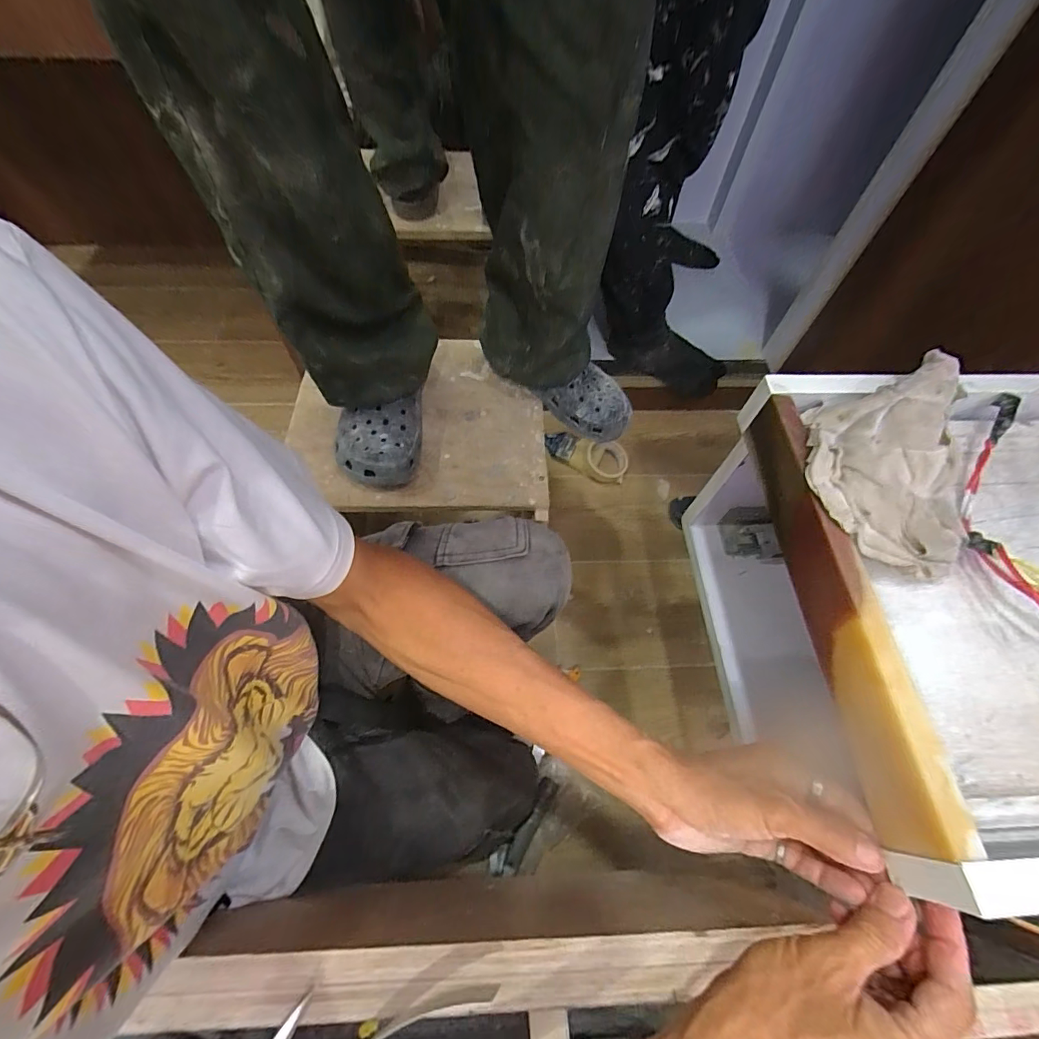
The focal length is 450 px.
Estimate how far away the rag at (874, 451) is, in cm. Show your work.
Edge pixels: (931, 350), (931, 578)
Real span: about 17.0 cm
Span in pixels = 578 - 350 = 228 px
Distance = focal length * real span / span in pixels = 450 * 17.0 / 228 = 33.6 cm
